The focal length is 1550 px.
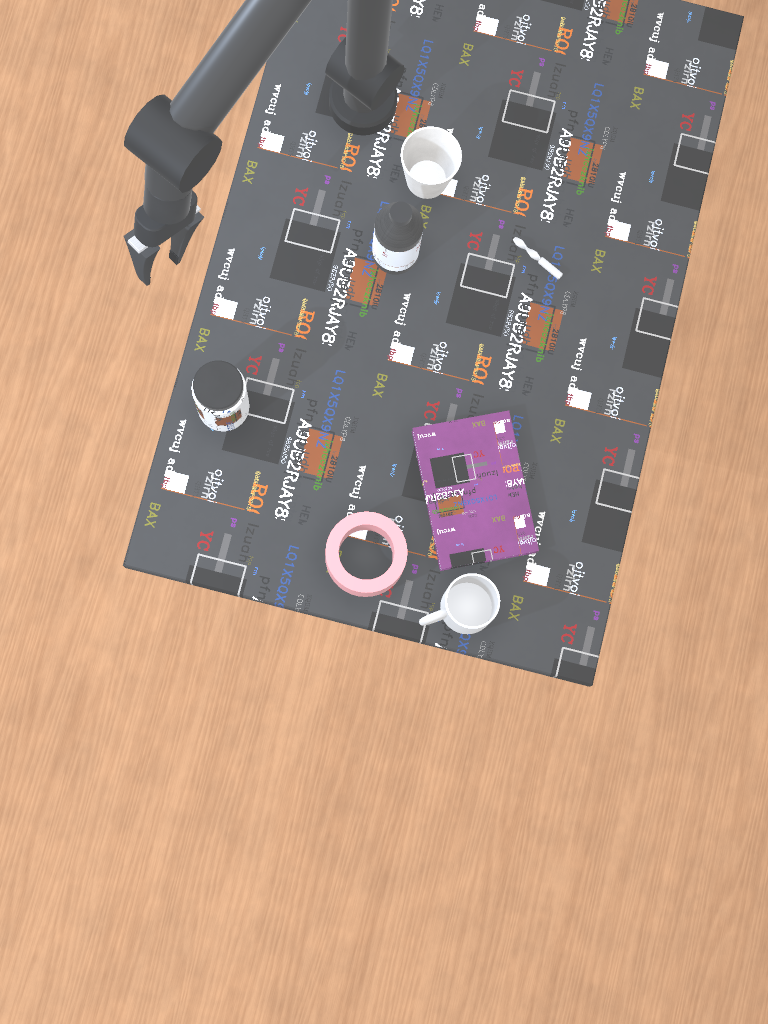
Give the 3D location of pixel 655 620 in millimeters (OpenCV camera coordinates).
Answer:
(522, 209, 2988)

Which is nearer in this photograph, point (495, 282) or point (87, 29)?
point (495, 282)

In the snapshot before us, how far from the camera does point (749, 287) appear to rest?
10.210 feet

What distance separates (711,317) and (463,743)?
979mm

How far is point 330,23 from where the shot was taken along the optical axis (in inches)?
90.41

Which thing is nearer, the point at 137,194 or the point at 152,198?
the point at 152,198

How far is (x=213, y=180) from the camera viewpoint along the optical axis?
3103 mm

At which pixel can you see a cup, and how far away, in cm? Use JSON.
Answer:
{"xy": [430, 161], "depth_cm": 226.2}

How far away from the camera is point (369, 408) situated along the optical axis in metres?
2.199

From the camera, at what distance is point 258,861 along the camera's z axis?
9.448 ft

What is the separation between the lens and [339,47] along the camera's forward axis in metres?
2.133

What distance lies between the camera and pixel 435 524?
7.069 feet

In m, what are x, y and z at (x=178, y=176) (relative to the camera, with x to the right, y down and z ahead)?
(-0.229, -0.375, 1.736)

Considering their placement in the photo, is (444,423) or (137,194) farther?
(137,194)

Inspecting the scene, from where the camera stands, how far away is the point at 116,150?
10.189ft

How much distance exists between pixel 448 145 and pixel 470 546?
1.871ft

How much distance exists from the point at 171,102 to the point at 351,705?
4.792 feet

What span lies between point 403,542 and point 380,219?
441 millimetres
